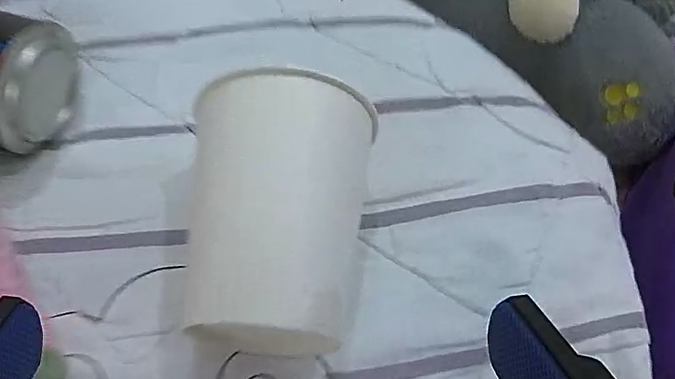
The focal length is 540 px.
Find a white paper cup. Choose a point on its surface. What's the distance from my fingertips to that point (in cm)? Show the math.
Where the fingertips would meet: pixel (259, 286), depth ~ 13.1 cm
White paper cup: pixel (284, 140), depth ~ 17.8 cm
Ahead = object depth - fingertip depth = 17.8 - 13.1 = 4.7 cm
Right of the fingertips ~ 0.8 cm
Down from the fingertips ~ -3.6 cm
Total distance = sqrt(ahead**2 + right**2 + down**2) = sqrt(4.7**2 + 0.8**2 + (-3.6)**2) = 6.0 cm
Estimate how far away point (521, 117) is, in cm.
25.6
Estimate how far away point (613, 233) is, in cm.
21.8
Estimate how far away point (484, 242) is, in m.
0.213
